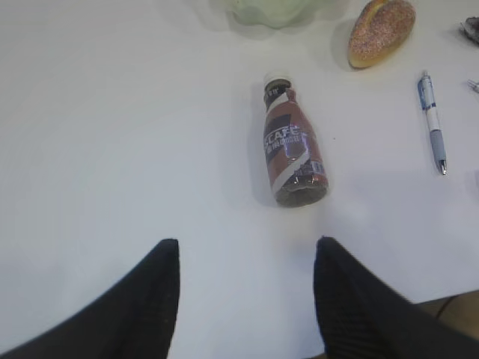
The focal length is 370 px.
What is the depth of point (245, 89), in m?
0.478
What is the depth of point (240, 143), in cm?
43.8
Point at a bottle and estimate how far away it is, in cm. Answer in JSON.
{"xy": [298, 181], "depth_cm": 35.1}
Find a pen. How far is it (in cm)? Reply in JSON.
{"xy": [424, 85], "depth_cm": 45.9}
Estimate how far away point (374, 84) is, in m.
0.474
